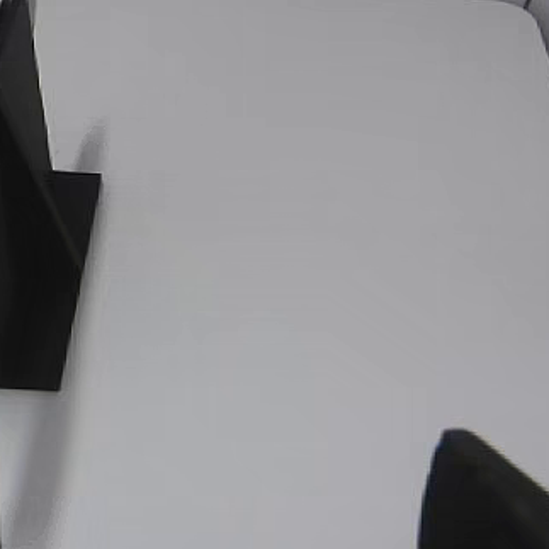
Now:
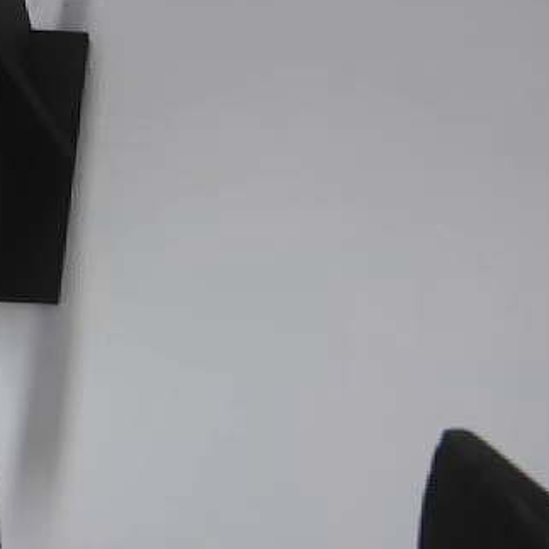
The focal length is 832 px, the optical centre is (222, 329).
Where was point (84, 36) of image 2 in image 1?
[97, 176]
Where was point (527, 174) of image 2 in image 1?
[493, 297]
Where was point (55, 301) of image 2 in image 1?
[56, 390]
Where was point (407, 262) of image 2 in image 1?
[388, 365]
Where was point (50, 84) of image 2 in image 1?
[65, 213]
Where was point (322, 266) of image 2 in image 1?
[309, 366]
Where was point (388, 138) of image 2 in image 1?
[366, 265]
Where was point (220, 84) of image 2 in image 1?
[216, 219]
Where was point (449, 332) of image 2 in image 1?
[431, 426]
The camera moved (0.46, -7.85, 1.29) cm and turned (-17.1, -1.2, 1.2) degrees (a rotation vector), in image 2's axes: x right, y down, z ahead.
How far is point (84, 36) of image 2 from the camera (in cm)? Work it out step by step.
Same point in image 1: (97, 176)
Lens distortion: small
Corrected for the turn = (97, 176) rotated by (17.1, 1.2, -1.2) degrees = (96, -101)
Shift in y = -101 - 36 = -137 px
Pixels from centre = -101 - 329 = -430 px
Depth = (focal length * move down - pixels from centre * move ahead) / shift = (832 * (-7.85) - (-430) * 1.29) / (-137) = (-6531.2 - (-554.7)) / (-137) = -5976.5 / (-137) = 43.6 cm
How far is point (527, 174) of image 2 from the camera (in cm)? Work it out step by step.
Same point in image 1: (493, 297)
Lens distortion: small
Corrected for the turn = (493, 297) rotated by (17.1, 1.2, -1.2) degrees = (526, 30)
Shift in y = 30 - 174 = -144 px
Pixels from centre = 30 - 329 = -299 px
Depth = (focal length * move down - pixels from centre * move ahead) / shift = (832 * (-7.85) - (-299) * 1.29) / (-144) = (-6531.2 - (-385.71)) / (-144) = -6145.49 / (-144) = 42.7 cm
